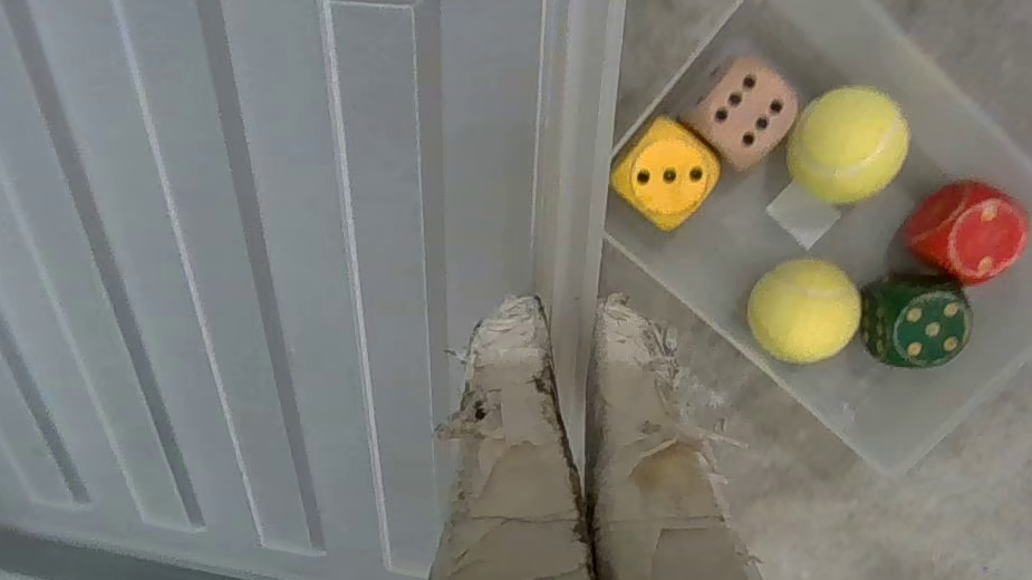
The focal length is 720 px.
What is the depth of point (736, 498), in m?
0.513
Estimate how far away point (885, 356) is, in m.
0.436
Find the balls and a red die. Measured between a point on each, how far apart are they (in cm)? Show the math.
Balls: at (847, 144), depth ≈ 38.8 cm
Red die: at (965, 230), depth ≈ 40.7 cm
Gap in the image plane ≈ 8.9 cm
Depth gap = 40.7 - 38.8 = 1.9 cm
Total distance = √(gap in the image plane² + depth gap²) = √(8.9² + 1.9²) = 9.1 cm
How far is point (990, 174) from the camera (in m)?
0.403
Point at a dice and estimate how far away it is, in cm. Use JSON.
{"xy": [667, 173], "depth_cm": 40.9}
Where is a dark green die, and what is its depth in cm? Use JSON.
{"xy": [915, 320], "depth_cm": 42.2}
